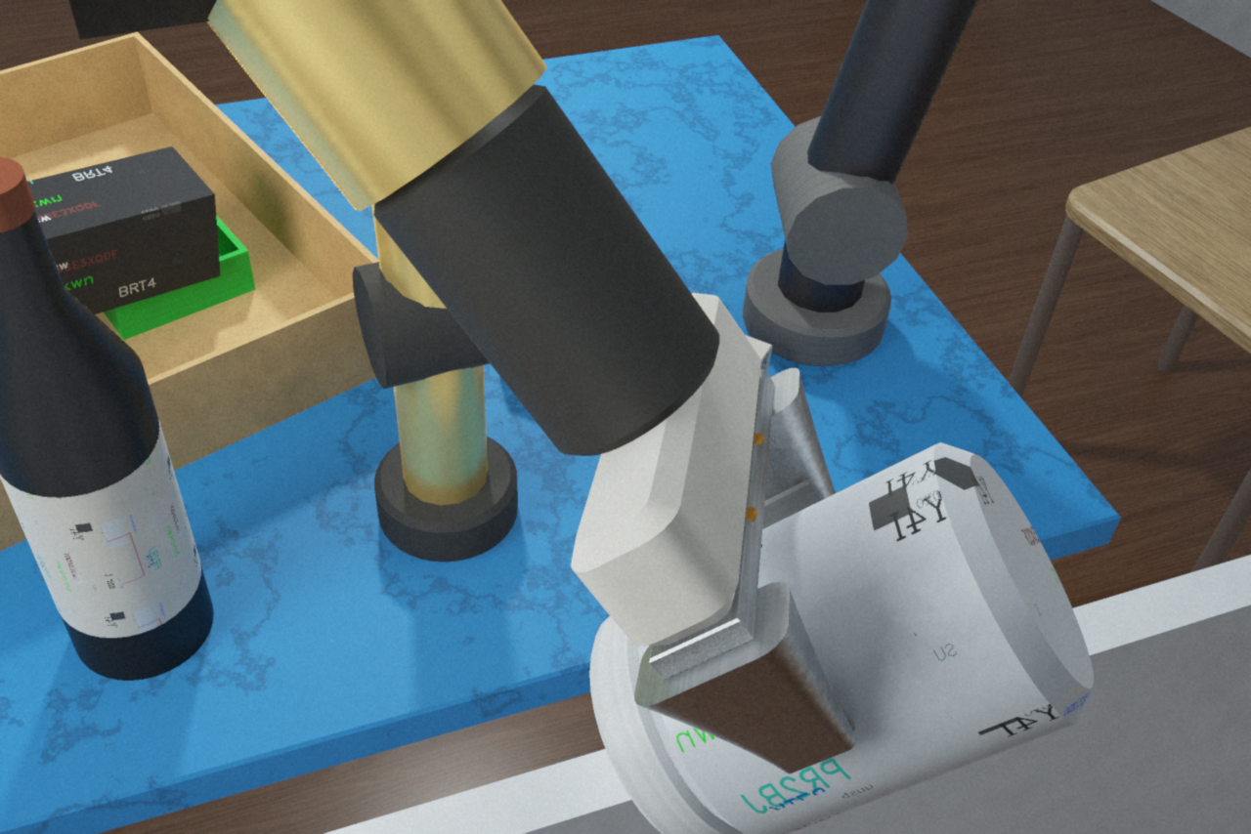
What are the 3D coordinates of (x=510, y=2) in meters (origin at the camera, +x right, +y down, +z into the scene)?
(-0.268, -0.967, 2.975)

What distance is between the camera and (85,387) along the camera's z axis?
569 millimetres

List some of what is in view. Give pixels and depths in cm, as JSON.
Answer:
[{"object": "jar", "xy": [893, 645], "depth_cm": 27.8}]

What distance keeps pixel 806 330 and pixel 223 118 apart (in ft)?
1.533

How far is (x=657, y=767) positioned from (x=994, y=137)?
100.77 inches

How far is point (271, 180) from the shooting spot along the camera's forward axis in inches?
36.85

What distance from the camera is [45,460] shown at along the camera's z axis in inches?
22.67

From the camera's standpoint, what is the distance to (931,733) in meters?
0.283

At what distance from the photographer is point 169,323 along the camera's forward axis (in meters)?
0.905

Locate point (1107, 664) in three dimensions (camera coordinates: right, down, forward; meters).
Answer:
(0.179, 0.092, 0.474)

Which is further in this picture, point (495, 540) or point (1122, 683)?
point (495, 540)

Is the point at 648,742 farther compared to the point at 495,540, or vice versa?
the point at 495,540

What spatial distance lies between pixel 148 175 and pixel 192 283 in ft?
0.259

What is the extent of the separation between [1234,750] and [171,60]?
262.7cm

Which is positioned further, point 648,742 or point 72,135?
point 72,135

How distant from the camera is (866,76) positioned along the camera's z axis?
0.780 m

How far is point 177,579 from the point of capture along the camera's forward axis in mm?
671

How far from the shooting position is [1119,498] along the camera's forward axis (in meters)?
1.938
